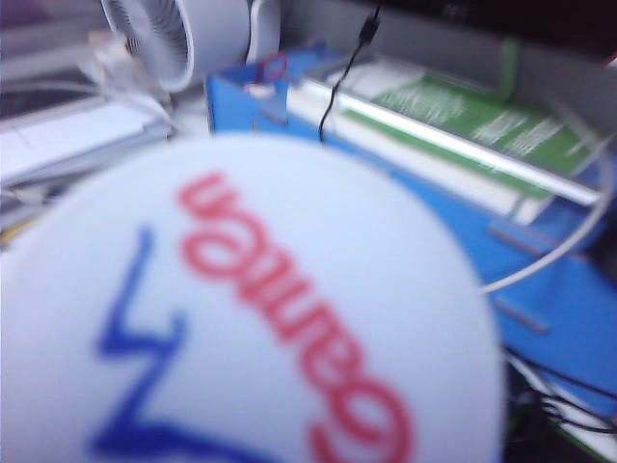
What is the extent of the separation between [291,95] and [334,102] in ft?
0.16

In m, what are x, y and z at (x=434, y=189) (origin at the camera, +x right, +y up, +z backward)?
(0.093, 0.031, -0.340)

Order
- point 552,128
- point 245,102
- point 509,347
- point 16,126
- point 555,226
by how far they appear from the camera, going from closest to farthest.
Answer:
point 555,226 < point 509,347 < point 552,128 < point 245,102 < point 16,126

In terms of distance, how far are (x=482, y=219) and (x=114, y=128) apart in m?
0.48

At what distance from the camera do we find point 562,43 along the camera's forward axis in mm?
325

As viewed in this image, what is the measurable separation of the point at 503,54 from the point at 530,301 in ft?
0.80

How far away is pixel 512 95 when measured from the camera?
0.44 m

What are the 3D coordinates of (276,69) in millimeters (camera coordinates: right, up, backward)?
(-44, 188, -517)

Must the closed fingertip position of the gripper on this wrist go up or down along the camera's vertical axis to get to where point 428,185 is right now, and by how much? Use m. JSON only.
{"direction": "up", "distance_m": 0.072}

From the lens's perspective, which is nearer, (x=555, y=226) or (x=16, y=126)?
(x=555, y=226)

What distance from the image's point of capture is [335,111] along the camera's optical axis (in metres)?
0.41

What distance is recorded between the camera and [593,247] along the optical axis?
0.28 m

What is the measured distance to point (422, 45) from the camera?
47.8cm

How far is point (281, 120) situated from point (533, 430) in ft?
1.10

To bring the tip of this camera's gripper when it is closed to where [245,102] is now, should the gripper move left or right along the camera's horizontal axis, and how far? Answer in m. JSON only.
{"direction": "left", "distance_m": 0.064}

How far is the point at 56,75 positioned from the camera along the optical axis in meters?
0.62

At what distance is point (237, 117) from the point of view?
488 mm

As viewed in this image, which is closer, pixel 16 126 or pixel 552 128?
pixel 552 128

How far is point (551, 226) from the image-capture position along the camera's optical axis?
30.5 centimetres

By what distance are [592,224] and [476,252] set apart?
3.05 inches

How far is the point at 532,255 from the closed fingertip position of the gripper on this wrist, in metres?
0.26

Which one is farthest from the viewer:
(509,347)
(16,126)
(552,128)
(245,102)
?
(16,126)

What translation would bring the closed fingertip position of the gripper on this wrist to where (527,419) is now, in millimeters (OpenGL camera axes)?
(157, -94, -210)

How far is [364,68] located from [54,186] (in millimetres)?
372

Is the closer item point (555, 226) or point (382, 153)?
point (555, 226)

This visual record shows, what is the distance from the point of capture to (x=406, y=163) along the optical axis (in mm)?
357

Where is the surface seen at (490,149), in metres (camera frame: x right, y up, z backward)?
(0.142, 0.065, -0.355)
